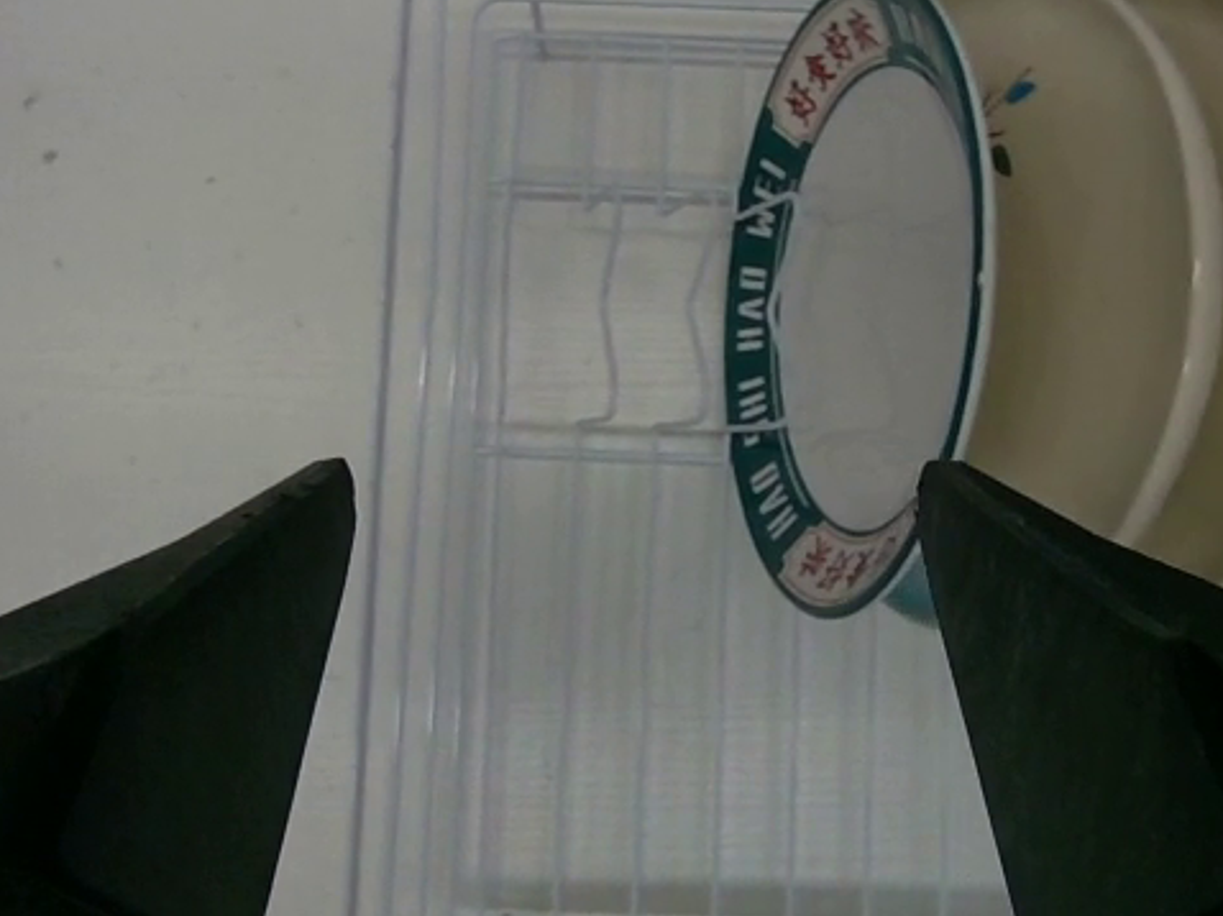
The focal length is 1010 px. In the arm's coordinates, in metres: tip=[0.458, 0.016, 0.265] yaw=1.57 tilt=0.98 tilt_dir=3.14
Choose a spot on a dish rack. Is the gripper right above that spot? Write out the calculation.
Dish rack: pixel (617, 743)
Where the gripper would land: (637, 475)
Gap right in the image ≈ -0.009 m
Gap up in the image ≈ -0.107 m
Image right, in the arm's axes = (cos(yaw), sin(yaw)) = (cos(1.57), sin(1.57)) = (0.001, 1.000)
Image up, in the arm's axes = (-sin(yaw), cos(yaw)) = (-1.000, 0.001)
Move = gap right × image right + gap up × image up = -0.009 × (0.001, 1.000) + (-0.107) × (-1.000, 0.001) = (0.107, -0.009) m
Target = tip + move = (0.458, 0.016) + (0.107, -0.009) = (0.565, 0.007) m
Length of the move = √(0.107² + (-0.009)²) = 0.107 m
Lined up (within 0.02 m)? 0.107 ≥ 0.02, so no
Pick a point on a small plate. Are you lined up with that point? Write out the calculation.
Small plate: pixel (827, 372)
Where the gripper would land: (637, 475)
Gap right in the image ≈ 0.068 m
Gap up in the image ≈ 0.036 m
Image right, in the arm's axes = (cos(yaw), sin(yaw)) = (cos(1.57), sin(1.57)) = (0.001, 1.000)
Image up, in the arm's axes = (-sin(yaw), cos(yaw)) = (-1.000, 0.001)
Move = gap right × image right + gap up × image up = 0.068 × (0.001, 1.000) + 0.036 × (-1.000, 0.001) = (-0.036, 0.068) m
Target = tip + move = (0.458, 0.016) + (-0.036, 0.068) = (0.422, 0.084) m
Length of the move = √((-0.036)² + 0.068²) = 0.077 m
Lined up (within 0.02 m)? 0.077 ≥ 0.02, so no
